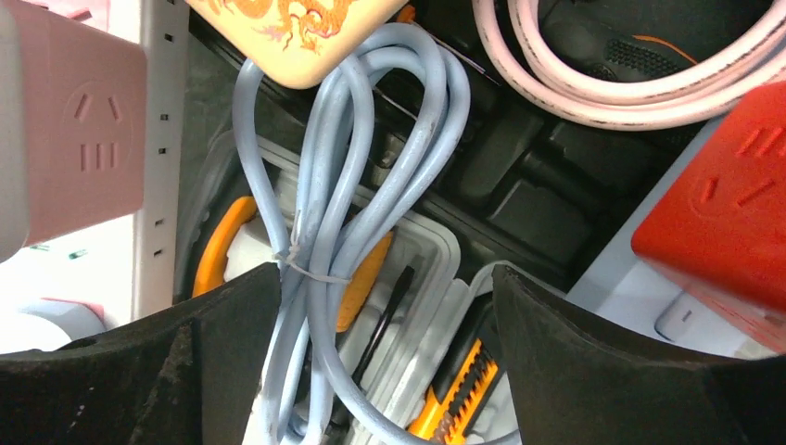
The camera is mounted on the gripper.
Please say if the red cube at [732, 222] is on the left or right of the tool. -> right
